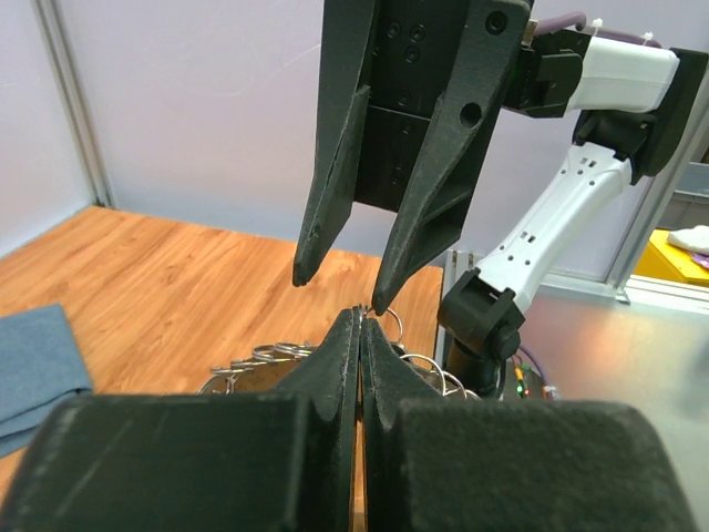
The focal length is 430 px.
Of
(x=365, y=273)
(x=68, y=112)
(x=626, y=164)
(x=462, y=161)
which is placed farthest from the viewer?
(x=68, y=112)

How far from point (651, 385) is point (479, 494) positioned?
2.240 feet

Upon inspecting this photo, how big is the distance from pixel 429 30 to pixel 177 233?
731 mm

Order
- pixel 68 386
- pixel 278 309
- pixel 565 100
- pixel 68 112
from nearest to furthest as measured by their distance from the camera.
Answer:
pixel 565 100 < pixel 68 386 < pixel 278 309 < pixel 68 112

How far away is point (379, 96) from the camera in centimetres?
18.9

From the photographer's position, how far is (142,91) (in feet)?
2.521

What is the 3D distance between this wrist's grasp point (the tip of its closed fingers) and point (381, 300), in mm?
12

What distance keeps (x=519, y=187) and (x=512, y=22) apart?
2.042 feet

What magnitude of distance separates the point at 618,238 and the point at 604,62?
0.476 metres

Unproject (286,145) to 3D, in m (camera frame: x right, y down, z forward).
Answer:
(-0.133, -0.221, 0.768)

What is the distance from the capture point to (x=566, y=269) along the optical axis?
780mm

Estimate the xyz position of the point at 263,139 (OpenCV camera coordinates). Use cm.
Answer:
(-17.5, -23.3, 77.1)

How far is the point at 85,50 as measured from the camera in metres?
0.748

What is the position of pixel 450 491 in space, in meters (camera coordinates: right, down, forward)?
(0.006, 0.016, 0.030)

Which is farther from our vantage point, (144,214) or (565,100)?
(144,214)

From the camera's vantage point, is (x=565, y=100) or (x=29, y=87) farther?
(x=29, y=87)

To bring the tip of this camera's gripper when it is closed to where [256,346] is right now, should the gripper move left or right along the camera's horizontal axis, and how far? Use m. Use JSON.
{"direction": "left", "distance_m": 0.140}

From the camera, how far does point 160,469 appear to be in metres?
0.031

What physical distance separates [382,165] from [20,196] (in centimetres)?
80.2

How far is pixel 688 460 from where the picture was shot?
0.487 metres

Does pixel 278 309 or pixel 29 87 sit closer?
pixel 278 309

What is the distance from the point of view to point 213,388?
50.1 cm

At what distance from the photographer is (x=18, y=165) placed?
2.370ft

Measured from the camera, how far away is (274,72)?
0.705 meters

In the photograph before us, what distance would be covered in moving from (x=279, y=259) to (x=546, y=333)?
1.471 ft

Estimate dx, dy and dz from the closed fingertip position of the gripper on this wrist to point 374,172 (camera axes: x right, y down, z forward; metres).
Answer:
(0.007, -0.066, 0.060)

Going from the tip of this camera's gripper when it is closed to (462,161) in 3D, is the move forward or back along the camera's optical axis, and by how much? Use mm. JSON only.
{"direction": "forward", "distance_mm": 38}
